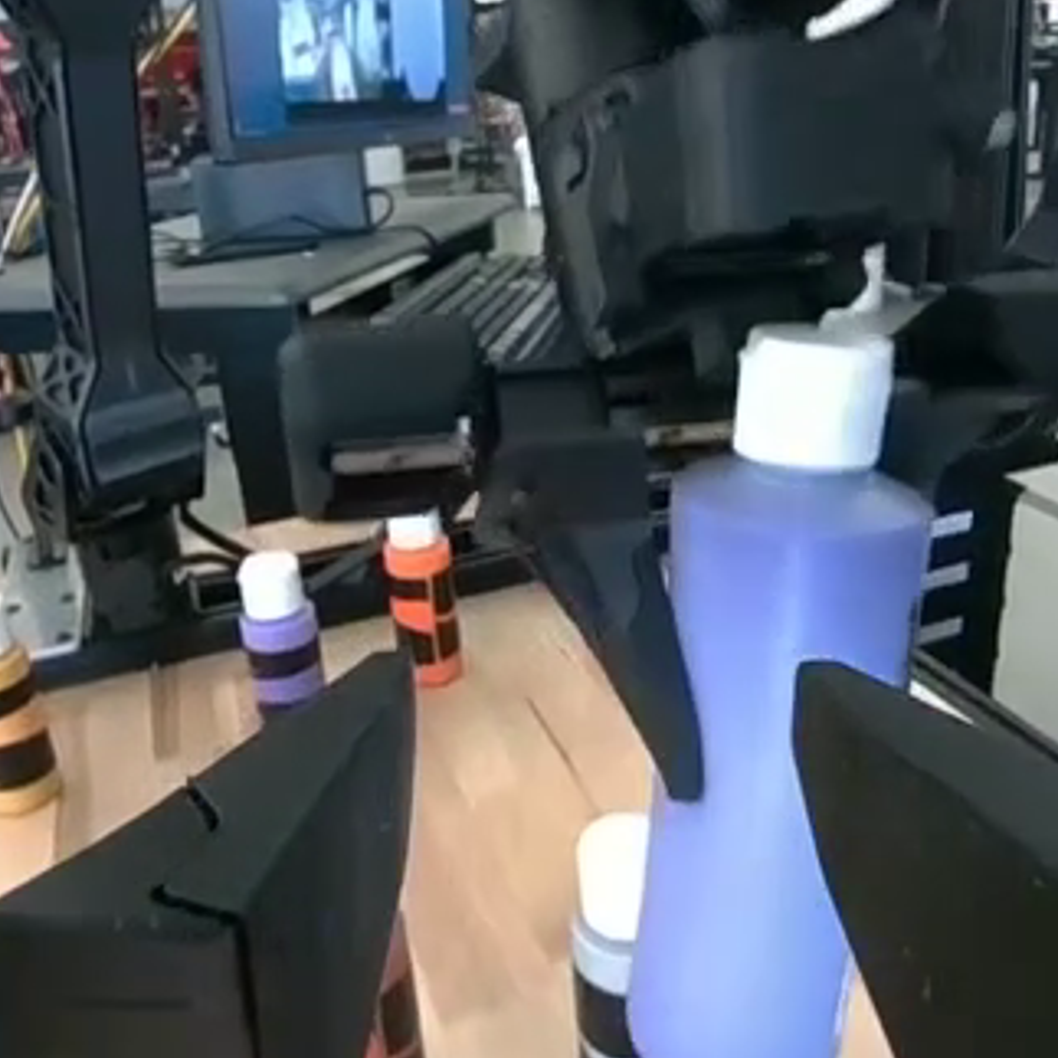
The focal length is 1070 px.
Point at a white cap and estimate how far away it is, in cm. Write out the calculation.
Pixel: (817, 371)
Endpoints: (739, 391), (886, 404)
Size in the image = √((886 - 739)² + (404 - 391)²) = 148 px
Actual size ≈ 2.6 cm
Depth = focal length · actual size / size in the image = 1070 · 2.6 / 148 = 18.8 cm
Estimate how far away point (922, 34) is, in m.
0.179
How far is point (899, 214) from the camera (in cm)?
18.2
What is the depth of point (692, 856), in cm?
21.5
